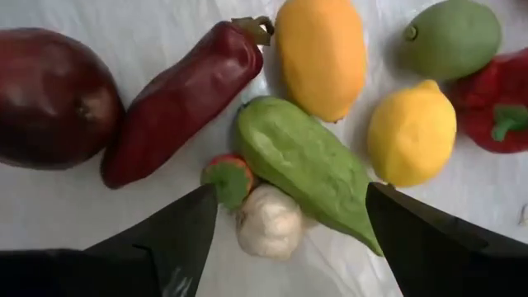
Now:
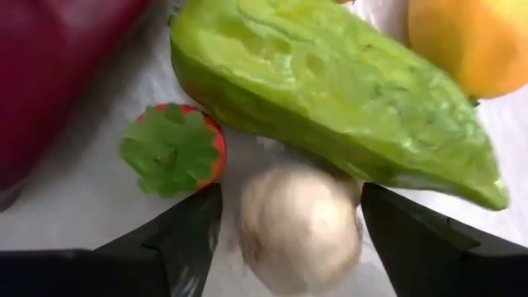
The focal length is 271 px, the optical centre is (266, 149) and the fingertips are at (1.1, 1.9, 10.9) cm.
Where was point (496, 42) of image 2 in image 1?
[401, 163]
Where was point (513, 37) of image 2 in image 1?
[408, 163]
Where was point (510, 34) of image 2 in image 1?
[407, 161]
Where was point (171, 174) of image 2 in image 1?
[223, 189]
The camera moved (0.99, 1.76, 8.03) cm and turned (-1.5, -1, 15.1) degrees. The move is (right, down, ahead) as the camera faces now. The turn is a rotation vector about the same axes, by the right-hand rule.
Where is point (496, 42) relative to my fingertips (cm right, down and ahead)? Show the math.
In image 1: (401, 163)
Lens distortion: small
With the camera's turn undone = (401, 163) rotated by (1.5, 1, -15.1) degrees = (405, 119)
Shift in x = 405 - 496 = -91 px
Pixels from centre = 405 - 266 = 139 px
Depth = (focal length * move right - pixels from centre * move ahead) / shift = (271 * 0.99 - 139 * 8.03) / (-91) = (268.29 - 1116.17) / (-91) = -847.88 / (-91) = 9.3 cm
Right of the camera ~ 8.0 cm
Down from the camera ~ -3.8 cm
Offset = (right, down, depth) - fingertips = (8.0, -3.8, 9.3) - (1.1, 1.9, 10.9) = (6.9, -5.7, -1.6) cm
Would the fingertips close on that exact spot? no
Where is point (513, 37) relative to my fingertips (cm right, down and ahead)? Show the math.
In image 1: (408, 163)
Lens distortion: small
With the camera's turn undone = (408, 163) rotated by (1.5, 1, -15.1) degrees = (412, 118)
Shift in x = 412 - 513 = -101 px
Pixels from centre = 412 - 266 = 146 px
Depth = (focal length * move right - pixels from centre * move ahead) / shift = (271 * 0.99 - 146 * 8.03) / (-101) = (268.29 - 1172.38) / (-101) = -904.09 / (-101) = 9.0 cm
Right of the camera = (x - centre x) * depth / focal length = (513 - 266) * 9.0 / 271 = 8.2 cm
Down from the camera = (y - centre y) * depth / focal length = (37 - 149) * 9.0 / 271 = -3.7 cm
Offset = (right, down, depth) - fingertips = (8.2, -3.7, 9.0) - (1.1, 1.9, 10.9) = (7.1, -5.6, -1.9) cm
Would the fingertips close on that exact spot? no
